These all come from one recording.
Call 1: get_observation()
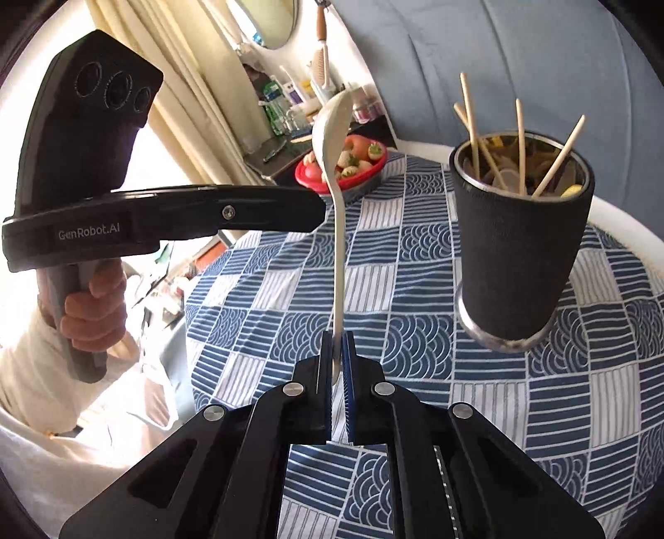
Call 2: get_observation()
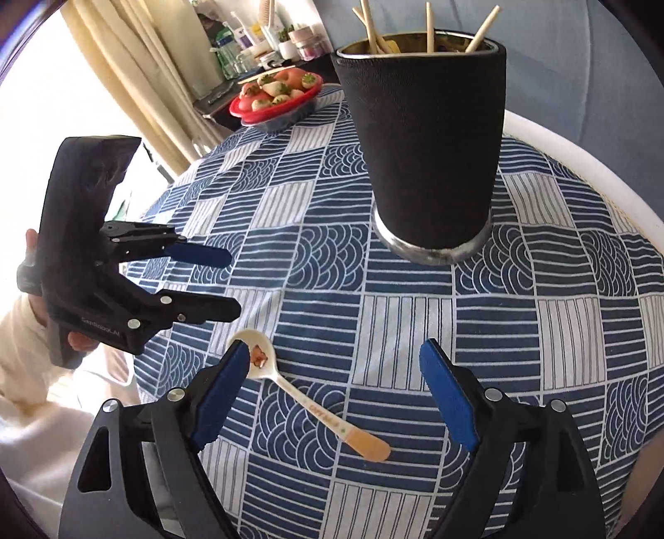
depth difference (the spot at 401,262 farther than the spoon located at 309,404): 3.7 cm.
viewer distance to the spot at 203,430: 6.1 cm.
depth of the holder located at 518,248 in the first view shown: 11.9 cm.
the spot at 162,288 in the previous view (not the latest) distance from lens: 170.7 cm.
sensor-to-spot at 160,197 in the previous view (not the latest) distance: 6.5 cm.
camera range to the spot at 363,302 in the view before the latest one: 30.7 cm.
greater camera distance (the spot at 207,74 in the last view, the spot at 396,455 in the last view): The spot at 207,74 in the last view.
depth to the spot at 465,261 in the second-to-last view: 18.8 cm.
